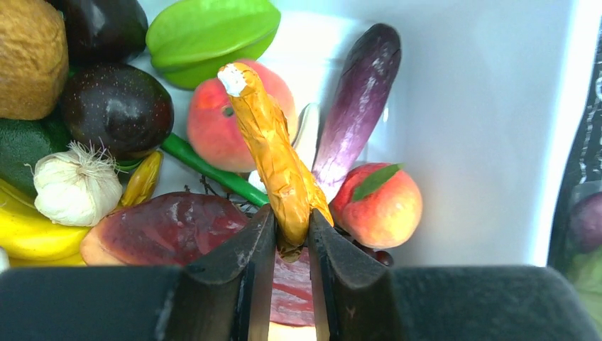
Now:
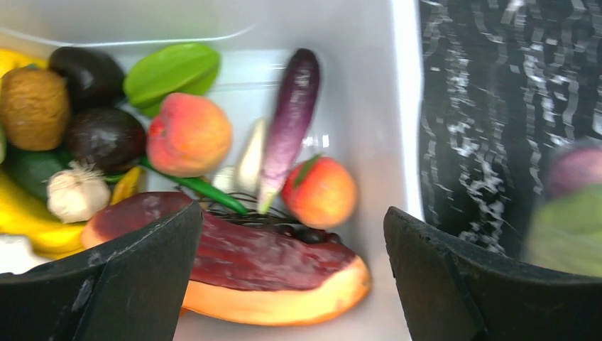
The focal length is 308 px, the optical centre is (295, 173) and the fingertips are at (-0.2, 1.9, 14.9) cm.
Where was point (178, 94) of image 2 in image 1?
[242, 65]
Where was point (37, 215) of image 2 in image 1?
[11, 211]
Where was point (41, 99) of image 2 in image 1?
[31, 45]
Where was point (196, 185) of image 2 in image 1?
[230, 182]
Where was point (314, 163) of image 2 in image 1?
[389, 176]
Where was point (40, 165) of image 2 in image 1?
[18, 139]
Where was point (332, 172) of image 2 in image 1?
[408, 188]
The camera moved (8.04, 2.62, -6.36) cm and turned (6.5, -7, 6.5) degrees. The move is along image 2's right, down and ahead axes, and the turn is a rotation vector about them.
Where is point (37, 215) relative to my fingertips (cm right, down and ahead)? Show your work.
Same point in image 1: (11, 211)
Lens distortion: small
Corrected for the turn = (11, 211) rotated by (-6.5, 7, -6.5) degrees = (75, 270)
Shift in y = 270 - 215 = 55 px
Pixels from centre = 270 - 173 = 97 px
Depth = (focal length × move down - pixels from centre × move ahead) / shift = (308 × 2.62 - 97 × (-6.36)) / 55 = (806.96 - (-616.92)) / 55 = 1423.88 / 55 = 25.9 cm
Right of the camera ≈ -22.1 cm
Down from the camera ≈ 3.6 cm
From the fingertips = (right, down, depth) - fingertips = (-22.1, 3.6, 25.9) - (-0.2, 1.9, 14.9) = (-21.9, 1.7, 11.0) cm
Between the fingers? no
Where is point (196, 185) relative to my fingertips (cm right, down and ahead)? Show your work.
Same point in image 1: (230, 182)
Lens distortion: small
Corrected for the turn = (230, 182) rotated by (-6.5, 7, -6.5) degrees = (271, 222)
Shift in x = 271 - 196 = 75 px
Pixels from centre = 271 - 295 = -24 px
Depth = (focal length × move right - pixels from centre × move ahead) / shift = (308 × 8.04 - (-24) × (-6.36)) / 75 = (2476.32 - 152.64) / 75 = 2323.68 / 75 = 31.0 cm
Right of the camera = (x - centre x) × depth / focal length = (196 - 295) × 31.0 / 308 = -10.0 cm
Down from the camera = (y - centre y) × depth / focal length = (185 - 173) × 31.0 / 308 = 1.2 cm
From the fingertips = (right, down, depth) - fingertips = (-10.0, 1.2, 31.0) - (-0.2, 1.9, 14.9) = (-9.8, -0.7, 16.1) cm
Between the fingers? no
